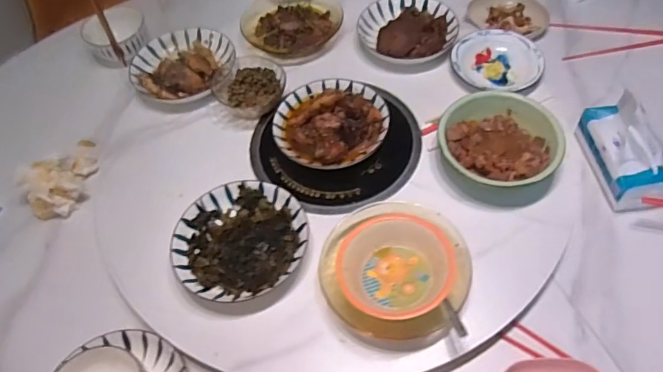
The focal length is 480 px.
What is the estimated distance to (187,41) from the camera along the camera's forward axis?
911mm

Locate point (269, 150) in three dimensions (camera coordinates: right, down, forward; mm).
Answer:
(-99, -58, 777)

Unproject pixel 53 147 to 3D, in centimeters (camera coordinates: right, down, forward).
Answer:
(-46.7, -6.5, 83.9)

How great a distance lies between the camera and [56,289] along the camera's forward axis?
0.702 meters

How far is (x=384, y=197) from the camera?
705 millimetres

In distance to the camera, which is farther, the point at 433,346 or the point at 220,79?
the point at 220,79

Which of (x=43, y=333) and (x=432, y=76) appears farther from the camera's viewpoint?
(x=432, y=76)

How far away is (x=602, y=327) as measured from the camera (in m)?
0.604

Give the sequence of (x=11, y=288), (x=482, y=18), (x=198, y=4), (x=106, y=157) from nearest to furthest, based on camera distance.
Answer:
(x=11, y=288)
(x=106, y=157)
(x=482, y=18)
(x=198, y=4)

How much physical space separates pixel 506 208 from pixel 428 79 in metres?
0.280

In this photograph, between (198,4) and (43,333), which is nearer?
(43,333)

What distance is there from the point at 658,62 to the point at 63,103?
109.1 cm

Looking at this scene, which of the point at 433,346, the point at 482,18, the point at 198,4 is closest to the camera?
the point at 433,346

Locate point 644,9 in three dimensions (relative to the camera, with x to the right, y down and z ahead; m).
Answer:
(0.637, -0.360, 0.942)

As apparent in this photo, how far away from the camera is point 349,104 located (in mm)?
755

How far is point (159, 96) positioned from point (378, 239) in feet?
1.540

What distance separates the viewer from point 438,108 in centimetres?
79.2

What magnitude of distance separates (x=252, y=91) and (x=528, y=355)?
0.581 m

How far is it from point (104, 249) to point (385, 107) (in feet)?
1.550

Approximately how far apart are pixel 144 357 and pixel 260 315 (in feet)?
0.510

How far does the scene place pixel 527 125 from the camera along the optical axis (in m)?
0.723

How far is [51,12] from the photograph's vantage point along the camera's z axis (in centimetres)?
165.1

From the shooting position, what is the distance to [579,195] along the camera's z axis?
702 mm
